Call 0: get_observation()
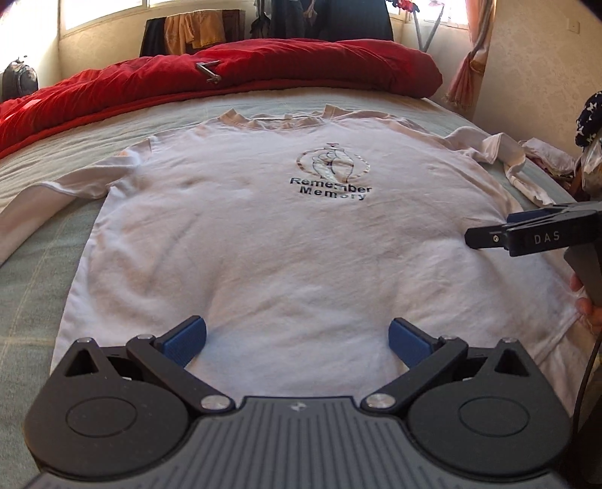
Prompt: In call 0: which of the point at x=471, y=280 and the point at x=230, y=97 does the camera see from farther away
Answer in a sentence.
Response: Between the point at x=471, y=280 and the point at x=230, y=97, the more distant from the lens is the point at x=230, y=97.

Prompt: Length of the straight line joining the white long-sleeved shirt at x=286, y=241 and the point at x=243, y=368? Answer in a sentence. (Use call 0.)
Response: The distance of the white long-sleeved shirt at x=286, y=241 from the point at x=243, y=368 is about 9.7cm.

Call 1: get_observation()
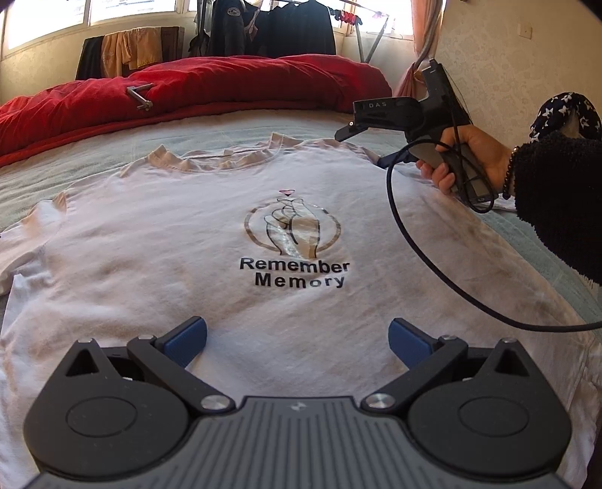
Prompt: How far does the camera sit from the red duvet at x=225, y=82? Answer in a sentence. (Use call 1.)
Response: From the lens, the red duvet at x=225, y=82 is about 56.7cm away.

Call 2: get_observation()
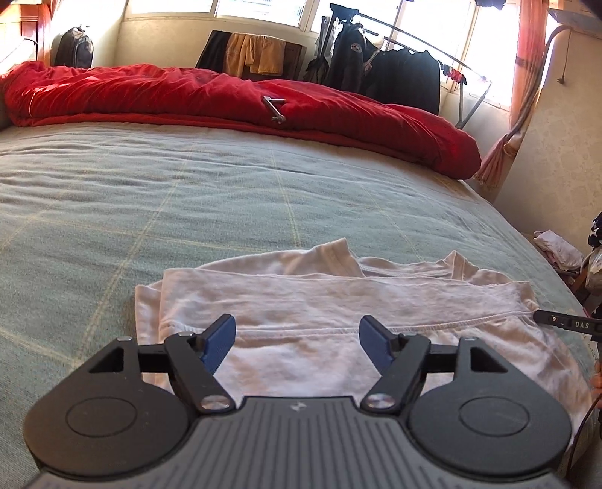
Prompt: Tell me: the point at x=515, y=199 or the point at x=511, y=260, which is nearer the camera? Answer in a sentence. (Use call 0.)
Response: Of the two, the point at x=515, y=199 and the point at x=511, y=260, the one nearest the camera is the point at x=511, y=260.

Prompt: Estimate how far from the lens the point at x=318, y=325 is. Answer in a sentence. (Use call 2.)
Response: The point at x=318, y=325 lies at roughly 21.2cm from the camera.

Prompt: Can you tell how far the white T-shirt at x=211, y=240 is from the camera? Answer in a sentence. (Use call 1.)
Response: Looking through the camera, the white T-shirt at x=211, y=240 is about 20.2cm away.

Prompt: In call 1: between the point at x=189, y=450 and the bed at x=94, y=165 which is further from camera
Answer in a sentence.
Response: Out of the point at x=189, y=450 and the bed at x=94, y=165, the one further from the camera is the bed at x=94, y=165.

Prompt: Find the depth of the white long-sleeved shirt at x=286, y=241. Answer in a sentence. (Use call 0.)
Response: The white long-sleeved shirt at x=286, y=241 sits 19.7cm from the camera.

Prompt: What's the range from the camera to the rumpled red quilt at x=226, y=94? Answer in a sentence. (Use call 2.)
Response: Measured from the camera, the rumpled red quilt at x=226, y=94 is 64.6cm away.

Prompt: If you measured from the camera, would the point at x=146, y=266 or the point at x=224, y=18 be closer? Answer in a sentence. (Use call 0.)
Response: Comparing how far the point at x=146, y=266 and the point at x=224, y=18 are from the camera, the nearer is the point at x=146, y=266.

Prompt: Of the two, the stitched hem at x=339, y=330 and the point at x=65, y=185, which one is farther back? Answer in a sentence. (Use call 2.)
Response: Of the stitched hem at x=339, y=330 and the point at x=65, y=185, the one sitting further away is the point at x=65, y=185.

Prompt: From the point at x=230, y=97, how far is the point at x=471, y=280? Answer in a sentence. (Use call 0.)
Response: The real-world distance between the point at x=230, y=97 and the point at x=471, y=280 is approximately 62.8cm.

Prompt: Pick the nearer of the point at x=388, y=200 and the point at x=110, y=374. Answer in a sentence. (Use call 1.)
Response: Of the point at x=388, y=200 and the point at x=110, y=374, the lower depth value goes to the point at x=110, y=374.

